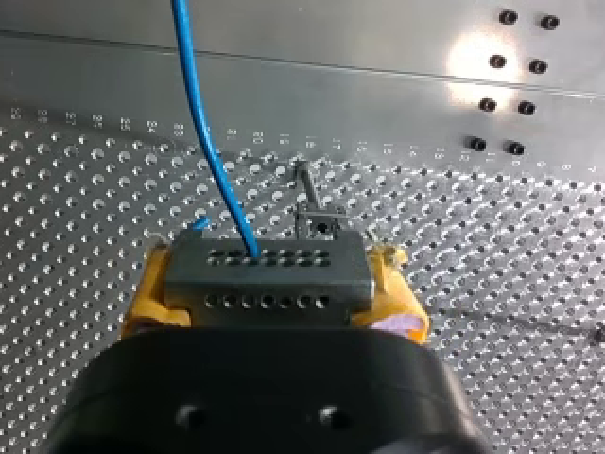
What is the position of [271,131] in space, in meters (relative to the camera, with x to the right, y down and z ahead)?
(-0.025, -0.076, 0.453)

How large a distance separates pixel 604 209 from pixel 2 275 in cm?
51.0

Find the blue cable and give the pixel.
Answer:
[210,142]

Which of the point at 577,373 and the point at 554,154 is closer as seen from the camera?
the point at 554,154

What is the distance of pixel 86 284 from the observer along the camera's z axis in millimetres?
487

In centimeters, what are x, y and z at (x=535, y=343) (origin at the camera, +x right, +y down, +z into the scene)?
(21.1, 10.6, 52.8)

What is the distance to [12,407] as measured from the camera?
52.3 cm

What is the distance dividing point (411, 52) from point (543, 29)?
97mm

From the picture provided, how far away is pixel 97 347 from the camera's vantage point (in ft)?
1.66

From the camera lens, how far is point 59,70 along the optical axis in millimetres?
427

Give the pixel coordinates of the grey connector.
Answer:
(263, 269)

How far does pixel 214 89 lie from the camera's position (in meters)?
0.44

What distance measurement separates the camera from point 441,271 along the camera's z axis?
0.50m

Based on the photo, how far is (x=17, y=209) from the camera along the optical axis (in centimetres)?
46.0

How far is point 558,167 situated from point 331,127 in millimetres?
187

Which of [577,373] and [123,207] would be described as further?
[577,373]

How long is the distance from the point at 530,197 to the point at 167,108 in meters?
0.30

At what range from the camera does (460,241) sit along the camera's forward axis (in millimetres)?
492
